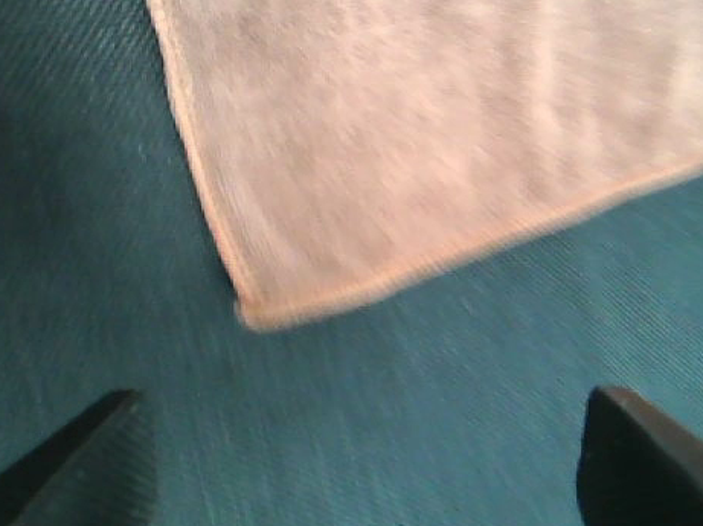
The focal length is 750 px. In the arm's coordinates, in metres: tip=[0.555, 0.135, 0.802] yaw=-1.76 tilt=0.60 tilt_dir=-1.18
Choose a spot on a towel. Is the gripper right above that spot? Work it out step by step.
Towel: pixel (493, 83)
Going straight down, the gripper lands at: (206, 358)
Gap right in the image: about 0.097 m
Gap up in the image: about 0.079 m
Image right, in the arm's axes = (cos(yaw), sin(yaw)) = (cos(-1.76), sin(-1.76)) = (-0.188, -0.982)
Image up, in the arm's axes = (-sin(yaw), cos(yaw)) = (0.982, -0.188)
Move = gap right * image right + gap up * image up = 0.097 * (-0.188, -0.982) + 0.079 * (0.982, -0.188) = (0.059, -0.110) m
New position = tip + move = (0.555, 0.135) + (0.059, -0.110) = (0.614, 0.025) m
Distance to move = sqrt(0.059^2 + (-0.110)^2) = 0.125 m
Lined up (within 0.02 m)? 0.125 >= 0.02, so no
